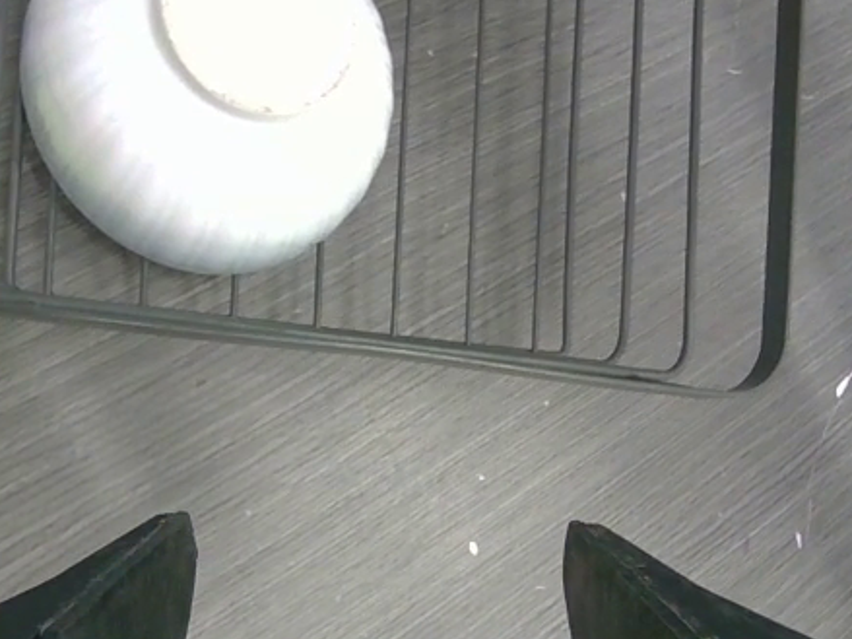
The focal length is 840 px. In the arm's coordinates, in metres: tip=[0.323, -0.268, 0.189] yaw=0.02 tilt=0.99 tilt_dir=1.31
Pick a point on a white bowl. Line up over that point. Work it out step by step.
White bowl: at (204, 67)
Where the gripper would land: (200, 506)
Offset right in the picture ≈ -0.019 m
Offset up in the picture ≈ 0.114 m
Picture right, in the arm's axes = (cos(yaw), sin(yaw)) = (cos(0.02), sin(0.02)) = (1.000, 0.020)
Picture up, in the arm's axes = (-sin(yaw), cos(yaw)) = (-0.020, 1.000)
Move = offset right × picture right + offset up × picture up = -0.019 × (1.000, 0.020) + 0.114 × (-0.020, 1.000) = (-0.021, 0.114) m
Goal = tip + move = (0.323, -0.268) + (-0.021, 0.114) = (0.302, -0.154) m
Distance to move = √((-0.021)² + 0.114²) = 0.116 m
Already lined up (within 0.02 m)? 0.116 ≥ 0.02, so no
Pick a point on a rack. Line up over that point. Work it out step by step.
Rack: at (536, 280)
Where the gripper would land: (200, 506)
Offset right in the picture ≈ 0.138 m
Offset up in the picture ≈ 0.093 m
Picture right, in the arm's axes = (cos(yaw), sin(yaw)) = (cos(0.02), sin(0.02)) = (1.000, 0.020)
Picture up, in the arm's axes = (-sin(yaw), cos(yaw)) = (-0.020, 1.000)
Move = offset right × picture right + offset up × picture up = 0.138 × (1.000, 0.020) + 0.093 × (-0.020, 1.000) = (0.136, 0.096) m
Goal = tip + move = (0.323, -0.268) + (0.136, 0.096) = (0.459, -0.172) m
Distance to move = √(0.136² + 0.096²) = 0.166 m
Already lined up (within 0.02 m)? 0.166 ≥ 0.02, so no
